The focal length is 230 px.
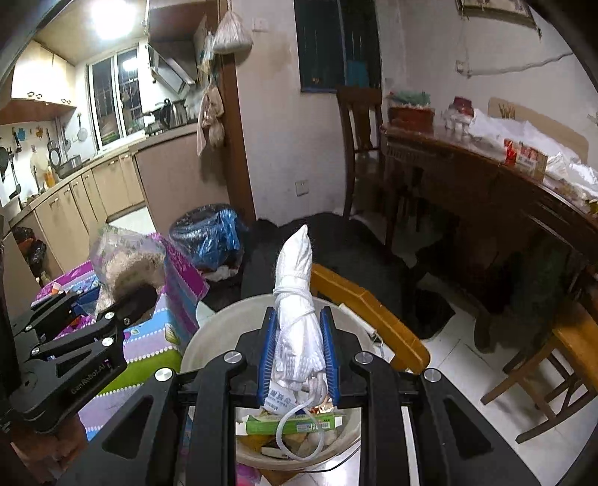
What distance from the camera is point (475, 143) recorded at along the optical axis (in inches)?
21.33

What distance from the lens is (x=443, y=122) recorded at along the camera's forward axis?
1174 millimetres

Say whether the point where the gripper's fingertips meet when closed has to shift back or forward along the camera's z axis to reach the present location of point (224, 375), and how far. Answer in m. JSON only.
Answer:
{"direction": "back", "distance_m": 0.061}

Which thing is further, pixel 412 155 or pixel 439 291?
pixel 439 291

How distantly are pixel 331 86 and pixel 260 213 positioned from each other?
90.3 centimetres

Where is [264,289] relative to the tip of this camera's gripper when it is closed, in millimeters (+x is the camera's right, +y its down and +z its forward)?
(-137, 102, 774)

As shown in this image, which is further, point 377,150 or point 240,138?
point 377,150

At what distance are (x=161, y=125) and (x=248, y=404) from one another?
69.98 inches

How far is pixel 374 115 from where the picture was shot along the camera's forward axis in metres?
1.287

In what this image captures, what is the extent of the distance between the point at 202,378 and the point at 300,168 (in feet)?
4.329

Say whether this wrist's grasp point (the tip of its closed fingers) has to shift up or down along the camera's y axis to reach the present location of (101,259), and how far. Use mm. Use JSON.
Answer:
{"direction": "up", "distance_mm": 34}

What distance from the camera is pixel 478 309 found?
698 millimetres

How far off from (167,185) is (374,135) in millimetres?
1364

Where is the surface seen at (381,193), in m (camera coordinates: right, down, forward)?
(0.628, -0.466, 1.615)

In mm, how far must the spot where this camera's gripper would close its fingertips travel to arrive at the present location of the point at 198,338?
238

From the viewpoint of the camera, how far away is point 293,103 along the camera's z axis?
102.9 cm

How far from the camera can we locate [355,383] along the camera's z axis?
0.227 feet

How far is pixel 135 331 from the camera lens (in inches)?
12.52

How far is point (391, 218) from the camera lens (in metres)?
1.194

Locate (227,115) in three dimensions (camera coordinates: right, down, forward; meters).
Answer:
(-0.344, -0.668, 0.915)

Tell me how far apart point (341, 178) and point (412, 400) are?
1.527 meters

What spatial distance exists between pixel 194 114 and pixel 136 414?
7.055 ft

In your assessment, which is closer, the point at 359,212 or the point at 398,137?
the point at 398,137

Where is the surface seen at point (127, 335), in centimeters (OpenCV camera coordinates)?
(-30.8, 14.5, 30.8)

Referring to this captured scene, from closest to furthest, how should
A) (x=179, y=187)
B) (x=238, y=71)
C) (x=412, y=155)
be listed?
(x=412, y=155) → (x=238, y=71) → (x=179, y=187)

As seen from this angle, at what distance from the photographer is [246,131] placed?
985mm

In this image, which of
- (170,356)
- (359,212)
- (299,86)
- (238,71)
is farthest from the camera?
(359,212)
